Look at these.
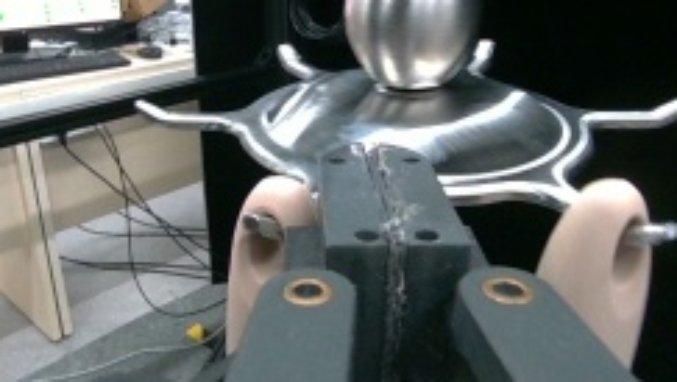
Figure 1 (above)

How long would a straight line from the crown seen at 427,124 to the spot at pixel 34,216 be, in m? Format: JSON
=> {"answer_m": 1.59}
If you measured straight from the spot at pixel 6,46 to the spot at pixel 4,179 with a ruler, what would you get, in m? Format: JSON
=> {"answer_m": 0.45}
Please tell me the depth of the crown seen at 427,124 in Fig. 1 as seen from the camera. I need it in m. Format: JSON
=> {"answer_m": 0.14}
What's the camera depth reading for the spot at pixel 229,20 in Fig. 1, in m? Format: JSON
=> {"answer_m": 1.31}
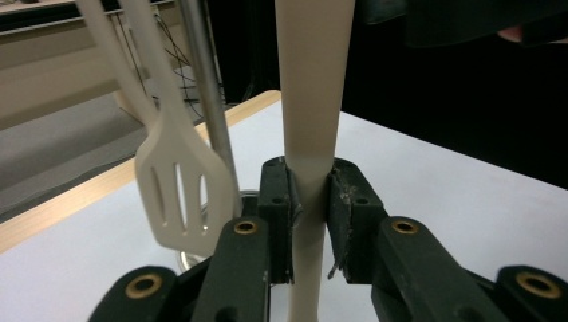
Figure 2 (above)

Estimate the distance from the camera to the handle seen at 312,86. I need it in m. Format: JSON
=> {"answer_m": 0.07}
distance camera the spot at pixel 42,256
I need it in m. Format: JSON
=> {"answer_m": 0.33}
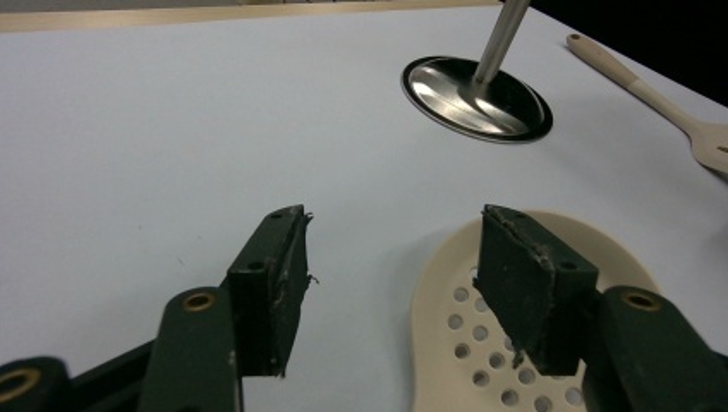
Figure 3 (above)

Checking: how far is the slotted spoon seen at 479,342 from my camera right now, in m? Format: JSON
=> {"answer_m": 0.17}
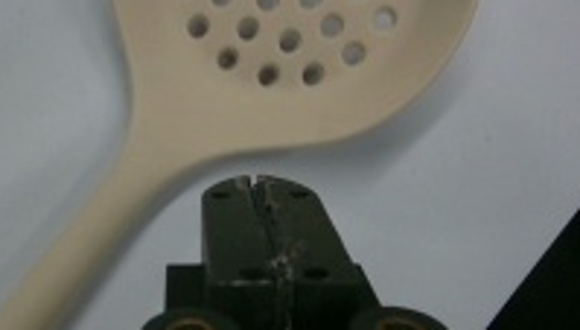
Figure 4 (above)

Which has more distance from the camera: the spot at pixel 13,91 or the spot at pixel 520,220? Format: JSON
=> {"answer": "spot at pixel 520,220"}
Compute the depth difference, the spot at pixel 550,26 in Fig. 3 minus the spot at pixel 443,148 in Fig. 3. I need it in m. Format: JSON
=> {"answer_m": 0.28}
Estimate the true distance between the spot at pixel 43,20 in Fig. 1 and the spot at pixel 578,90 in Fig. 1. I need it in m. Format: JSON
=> {"answer_m": 1.40}
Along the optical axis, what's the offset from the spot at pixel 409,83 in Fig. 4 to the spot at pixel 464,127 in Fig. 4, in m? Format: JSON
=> {"answer_m": 0.04}
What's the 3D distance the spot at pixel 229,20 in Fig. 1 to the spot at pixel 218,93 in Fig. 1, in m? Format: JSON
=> {"answer_m": 0.16}
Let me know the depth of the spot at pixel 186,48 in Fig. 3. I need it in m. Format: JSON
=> {"answer_m": 0.32}
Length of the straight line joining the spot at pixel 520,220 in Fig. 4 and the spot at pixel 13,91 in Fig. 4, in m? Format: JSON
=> {"answer_m": 0.16}
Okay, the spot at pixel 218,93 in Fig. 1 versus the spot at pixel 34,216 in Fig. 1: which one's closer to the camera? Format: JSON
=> {"answer": "spot at pixel 218,93 in Fig. 1"}
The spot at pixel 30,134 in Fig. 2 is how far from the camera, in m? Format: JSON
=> {"answer_m": 1.76}
